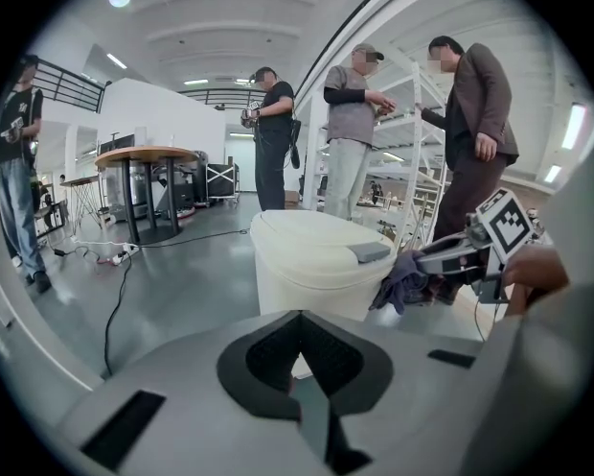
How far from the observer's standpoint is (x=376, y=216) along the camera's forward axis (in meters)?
1.225

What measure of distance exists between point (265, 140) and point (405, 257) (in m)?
1.477

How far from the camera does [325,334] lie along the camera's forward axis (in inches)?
3.08

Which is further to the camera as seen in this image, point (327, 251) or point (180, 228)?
point (180, 228)

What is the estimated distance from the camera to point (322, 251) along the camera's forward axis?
158 millimetres

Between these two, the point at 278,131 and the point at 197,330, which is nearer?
the point at 197,330

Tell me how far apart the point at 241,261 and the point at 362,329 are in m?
0.911

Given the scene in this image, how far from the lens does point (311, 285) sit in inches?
5.74

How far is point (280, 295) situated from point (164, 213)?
2247mm

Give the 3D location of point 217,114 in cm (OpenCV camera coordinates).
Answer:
(-175.8, -275.0, 239.6)

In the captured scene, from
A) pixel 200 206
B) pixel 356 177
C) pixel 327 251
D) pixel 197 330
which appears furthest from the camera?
pixel 200 206

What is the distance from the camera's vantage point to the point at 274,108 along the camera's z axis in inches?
41.23

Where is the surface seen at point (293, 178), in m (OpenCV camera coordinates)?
(-0.136, -2.388, 5.595)

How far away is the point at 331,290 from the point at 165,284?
843 mm

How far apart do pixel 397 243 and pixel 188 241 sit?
175.6 cm

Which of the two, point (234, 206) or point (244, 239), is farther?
point (234, 206)

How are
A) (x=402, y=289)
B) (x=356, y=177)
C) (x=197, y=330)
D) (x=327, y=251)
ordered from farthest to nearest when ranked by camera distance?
(x=356, y=177), (x=197, y=330), (x=402, y=289), (x=327, y=251)

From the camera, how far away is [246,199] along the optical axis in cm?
365.0

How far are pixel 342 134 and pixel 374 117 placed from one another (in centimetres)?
30.3

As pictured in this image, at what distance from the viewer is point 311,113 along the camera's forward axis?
226.2 cm

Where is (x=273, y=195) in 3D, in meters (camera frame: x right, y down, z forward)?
(-0.242, -0.441, 1.445)

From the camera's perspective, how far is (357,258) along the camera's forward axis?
155 mm

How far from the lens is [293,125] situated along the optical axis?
1.221 m
